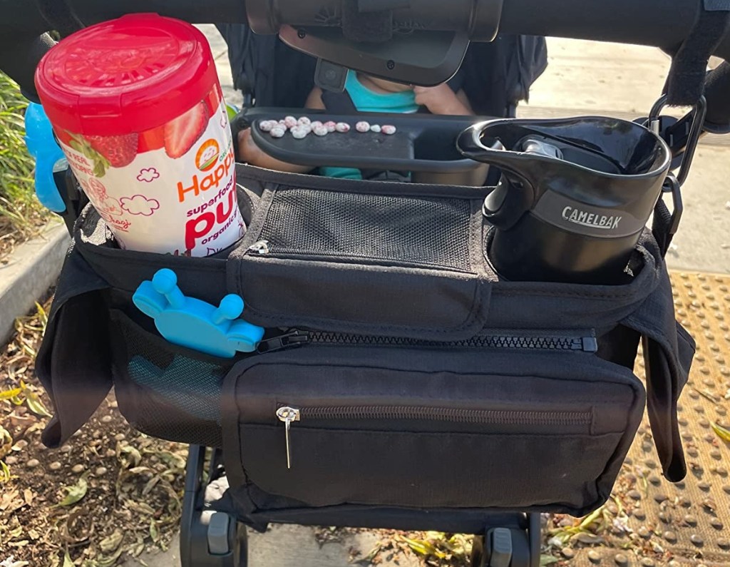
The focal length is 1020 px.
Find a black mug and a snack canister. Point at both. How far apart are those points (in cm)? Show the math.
Black mug: at (568, 195), depth: about 51.7 cm
Snack canister: at (147, 132), depth: about 49.3 cm
Gap across the image: about 21.0 cm
Depth gap = 51.7 - 49.3 = 2.4 cm
Straight-line distance = sqrt(gap across the image^2 + depth gap^2) = sqrt(21.0^2 + 2.4^2) = 21.1 cm
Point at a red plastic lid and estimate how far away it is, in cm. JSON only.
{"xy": [125, 75], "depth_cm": 49.4}
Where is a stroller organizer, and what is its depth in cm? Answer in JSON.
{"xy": [379, 360], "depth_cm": 55.1}
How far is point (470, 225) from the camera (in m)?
0.601
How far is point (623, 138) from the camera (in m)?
0.552
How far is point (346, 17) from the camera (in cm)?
52.2
